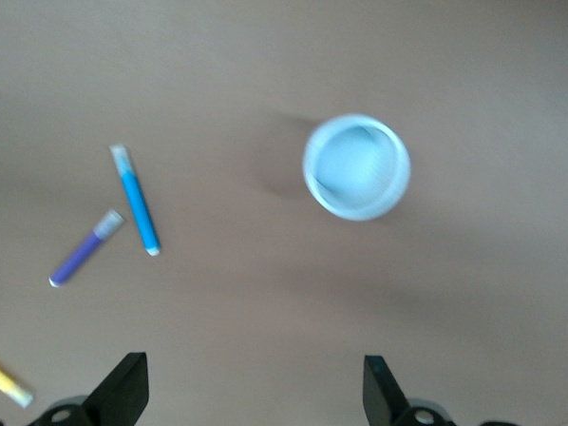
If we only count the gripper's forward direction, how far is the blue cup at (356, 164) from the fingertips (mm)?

265 millimetres

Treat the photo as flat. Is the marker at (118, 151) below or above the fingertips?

above

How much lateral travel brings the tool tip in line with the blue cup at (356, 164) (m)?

0.095 metres right

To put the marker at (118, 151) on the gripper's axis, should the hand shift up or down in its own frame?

up

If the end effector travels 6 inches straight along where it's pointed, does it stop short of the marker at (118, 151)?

yes

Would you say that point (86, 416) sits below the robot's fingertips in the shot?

yes

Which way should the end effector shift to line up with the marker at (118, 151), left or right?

left

